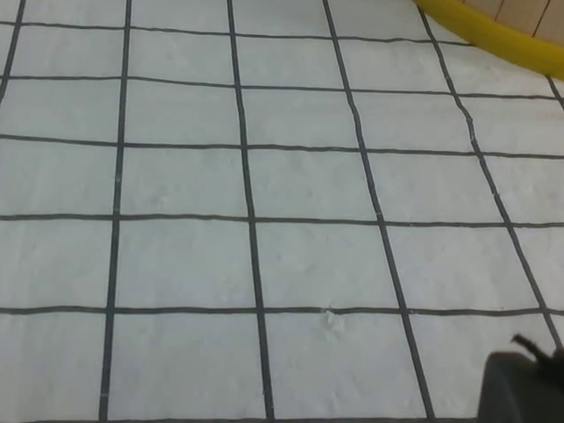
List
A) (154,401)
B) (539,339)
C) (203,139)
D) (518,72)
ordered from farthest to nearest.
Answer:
(518,72) → (203,139) → (539,339) → (154,401)

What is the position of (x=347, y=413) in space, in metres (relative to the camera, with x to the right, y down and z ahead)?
(0.019, 0.059, 0.233)

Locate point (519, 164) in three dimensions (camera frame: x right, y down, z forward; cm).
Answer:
(9.4, -1.9, 32.3)

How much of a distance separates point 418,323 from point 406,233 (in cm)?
4.0

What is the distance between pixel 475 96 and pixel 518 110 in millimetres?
19

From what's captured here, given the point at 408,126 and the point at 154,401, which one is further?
the point at 408,126

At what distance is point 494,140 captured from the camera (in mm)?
332

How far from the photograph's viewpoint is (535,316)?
0.269m

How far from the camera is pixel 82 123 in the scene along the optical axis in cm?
30.6

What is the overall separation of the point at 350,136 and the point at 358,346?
0.334 feet

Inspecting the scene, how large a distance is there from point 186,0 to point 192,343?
0.197m

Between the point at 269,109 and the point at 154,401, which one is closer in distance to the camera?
the point at 154,401

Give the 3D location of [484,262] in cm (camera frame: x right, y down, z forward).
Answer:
(7.1, 1.8, 28.3)

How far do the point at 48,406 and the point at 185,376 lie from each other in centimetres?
4.0

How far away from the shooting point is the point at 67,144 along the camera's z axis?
0.296 m

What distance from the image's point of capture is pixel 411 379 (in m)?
0.245

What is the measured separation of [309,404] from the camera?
0.766 feet

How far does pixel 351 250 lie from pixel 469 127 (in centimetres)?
9.2

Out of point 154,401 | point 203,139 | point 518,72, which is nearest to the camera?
point 154,401

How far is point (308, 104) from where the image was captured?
13.10 inches

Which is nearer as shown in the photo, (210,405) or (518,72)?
(210,405)

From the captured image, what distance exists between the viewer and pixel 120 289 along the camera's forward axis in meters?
0.253

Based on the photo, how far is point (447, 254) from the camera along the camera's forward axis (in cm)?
28.4
